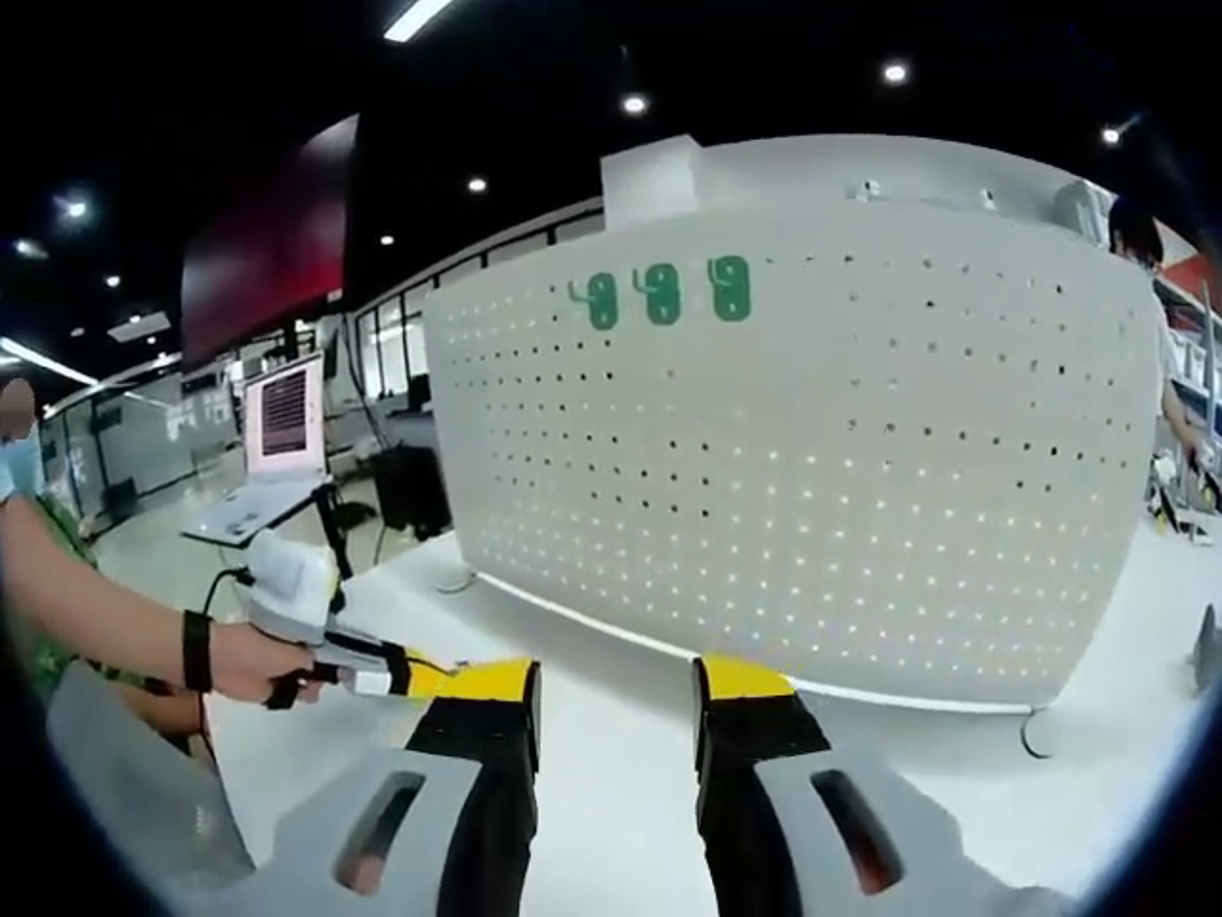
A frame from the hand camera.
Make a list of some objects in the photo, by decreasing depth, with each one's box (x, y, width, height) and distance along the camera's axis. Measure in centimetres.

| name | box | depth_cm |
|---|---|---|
| green hook | [569, 273, 50, 58] | 29.1 |
| green hook | [632, 262, 50, 65] | 26.4 |
| green hook | [708, 256, 44, 65] | 23.6 |
| white pegboard | [424, 203, 731, 502] | 21.2 |

